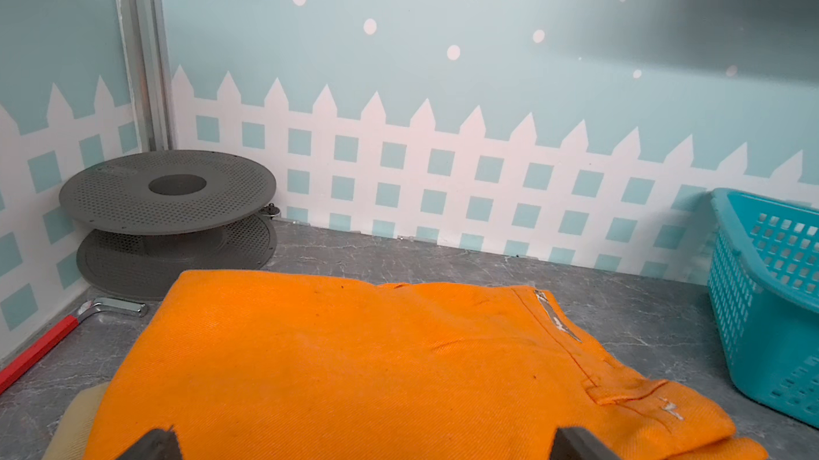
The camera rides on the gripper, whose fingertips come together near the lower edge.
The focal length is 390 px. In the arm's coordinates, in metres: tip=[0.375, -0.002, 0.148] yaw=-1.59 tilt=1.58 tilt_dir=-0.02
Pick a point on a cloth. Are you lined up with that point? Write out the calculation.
Cloth: at (367, 411)
Going straight down, the gripper lands: below the image
Error right in the image ~ 0.012 m
Error up in the image ~ 0.088 m
Image right, in the arm's axes = (cos(yaw), sin(yaw)) = (cos(-1.59), sin(-1.59)) = (-0.019, -1.000)
Image up, in the arm's axes = (-sin(yaw), cos(yaw)) = (1.000, -0.019)
Move = error right * image right + error up * image up = 0.012 * (-0.019, -1.000) + 0.088 * (1.000, -0.019) = (0.088, -0.014) m
New position = tip + move = (0.375, -0.002) + (0.088, -0.014) = (0.463, -0.016) m
Length of the move = sqrt(0.088**2 + (-0.014)**2) = 0.089 m
Lined up (within 0.02 m)? 0.089 >= 0.02, so no
